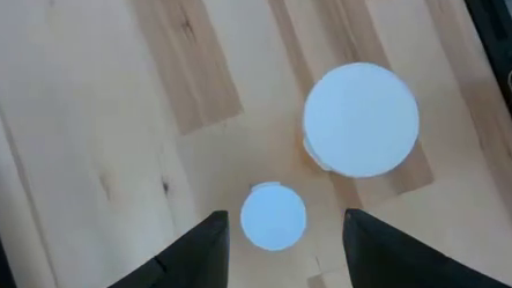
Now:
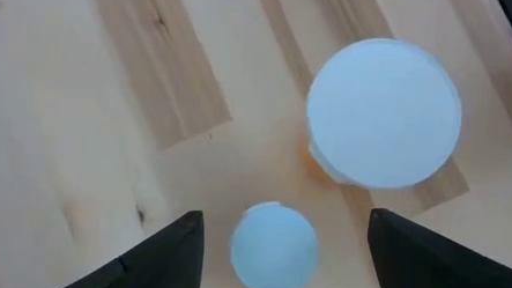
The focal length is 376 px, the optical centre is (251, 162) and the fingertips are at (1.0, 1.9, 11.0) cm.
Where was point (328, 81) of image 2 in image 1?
[321, 98]
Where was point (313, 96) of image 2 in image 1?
[311, 101]
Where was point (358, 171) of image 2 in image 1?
[340, 163]
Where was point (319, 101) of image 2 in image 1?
[313, 109]
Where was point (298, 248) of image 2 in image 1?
[292, 219]
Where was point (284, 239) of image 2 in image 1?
[281, 212]
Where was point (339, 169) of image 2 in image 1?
[325, 161]
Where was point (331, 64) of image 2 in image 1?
[324, 81]
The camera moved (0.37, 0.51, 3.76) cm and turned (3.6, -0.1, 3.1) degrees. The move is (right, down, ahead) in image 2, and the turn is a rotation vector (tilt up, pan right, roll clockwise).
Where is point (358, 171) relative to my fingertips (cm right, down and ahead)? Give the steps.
Match in image 1: (340, 163)
Lens distortion: small
Corrected for the turn = (340, 163) rotated by (-3.6, 0.1, -3.1) degrees = (341, 182)
Parallax in x = 341 − 358 = -17 px
Pixels from centre = 341 − 251 = 90 px
Depth = (focal length × move right − pixels from centre × move ahead) / parallax = (376 × 0.37 − 90 × 3.76) / (-17) = (139.12 − 338.4) / (-17) = -199.28 / (-17) = 11.7 cm
Right of the camera = (x − centre x) × depth / focal length = (358 − 251) × 11.7 / 376 = 3.3 cm
Down from the camera = (y − centre y) × depth / focal length = (171 − 162) × 11.7 / 376 = 0.3 cm
From the fingertips = (right, down, depth) − fingertips = (3.3, 0.3, 11.7) − (1.0, 1.9, 11.0) = (2.3, -1.6, 0.7) cm
Would closing now pinch that exact spot? maybe
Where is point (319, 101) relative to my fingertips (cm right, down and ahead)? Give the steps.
Match in image 1: (313, 109)
Lens distortion: small
Corrected for the turn = (313, 109) rotated by (-3.6, 0.1, -3.1) degrees = (311, 130)
Parallax in y = 130 − 101 = 29 px
Pixels from centre = 130 − 162 = -32 px
Depth = (focal length × move down − pixels from centre × move ahead) / parallax = (376 × 0.51 − (-32) × 3.76) / 29 = (191.76 − (-120.32)) / 29 = 312.08 / 29 = 10.8 cm
Right of the camera = (x − centre x) × depth / focal length = (319 − 251) × 10.8 / 376 = 2.0 cm
Down from the camera = (y − centre y) × depth / focal length = (101 − 162) × 10.8 / 376 = -1.8 cm
From the fingertips = (right, down, depth) − fingertips = (2.0, -1.8, 10.8) − (1.0, 1.9, 11.0) = (1.0, -3.7, -0.2) cm
Would closing now pinch that exact spot? no
